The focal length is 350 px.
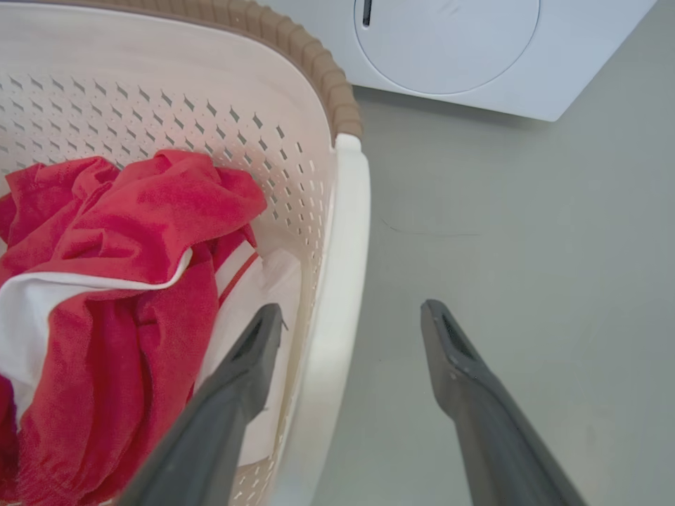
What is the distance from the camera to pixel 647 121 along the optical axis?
11.57 inches

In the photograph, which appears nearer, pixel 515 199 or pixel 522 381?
pixel 522 381

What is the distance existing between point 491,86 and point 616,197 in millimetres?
134

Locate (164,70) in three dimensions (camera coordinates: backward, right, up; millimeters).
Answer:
(-177, -86, 91)

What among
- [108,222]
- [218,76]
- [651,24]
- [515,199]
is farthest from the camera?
[651,24]

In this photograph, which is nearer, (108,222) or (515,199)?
(108,222)

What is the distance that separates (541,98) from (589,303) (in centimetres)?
15.9

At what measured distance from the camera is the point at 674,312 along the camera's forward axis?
0.755 ft

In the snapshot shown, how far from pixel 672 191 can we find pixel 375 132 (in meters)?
0.248

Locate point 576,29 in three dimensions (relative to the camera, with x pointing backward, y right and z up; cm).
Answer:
(-21.2, 14.8, 13.8)

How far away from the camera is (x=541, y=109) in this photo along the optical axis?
0.897 feet

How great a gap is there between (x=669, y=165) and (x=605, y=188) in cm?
6.8

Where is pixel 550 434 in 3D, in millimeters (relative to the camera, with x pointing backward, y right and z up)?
(-202, 136, -115)

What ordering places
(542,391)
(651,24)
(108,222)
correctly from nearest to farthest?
(108,222), (542,391), (651,24)

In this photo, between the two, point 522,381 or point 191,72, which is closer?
point 191,72

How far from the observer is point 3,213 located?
0.709 feet

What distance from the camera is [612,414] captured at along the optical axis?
0.675 ft

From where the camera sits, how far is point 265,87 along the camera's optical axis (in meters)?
0.163

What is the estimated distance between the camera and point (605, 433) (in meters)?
0.202

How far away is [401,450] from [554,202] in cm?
21.9

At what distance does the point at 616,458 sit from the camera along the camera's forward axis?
0.642ft

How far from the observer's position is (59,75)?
0.607ft

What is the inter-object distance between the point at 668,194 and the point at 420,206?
0.204 meters
